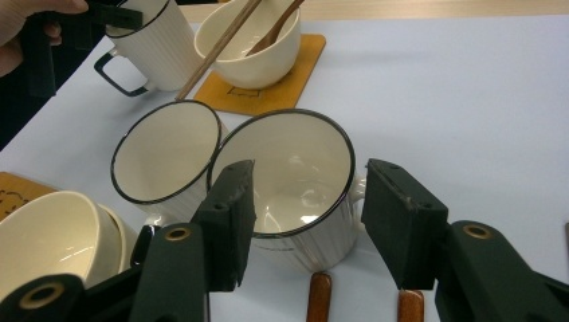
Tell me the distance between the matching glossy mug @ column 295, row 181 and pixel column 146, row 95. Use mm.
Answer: 278 millimetres
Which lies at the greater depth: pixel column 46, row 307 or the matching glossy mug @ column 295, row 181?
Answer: The matching glossy mug @ column 295, row 181
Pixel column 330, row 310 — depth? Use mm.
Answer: 210 millimetres
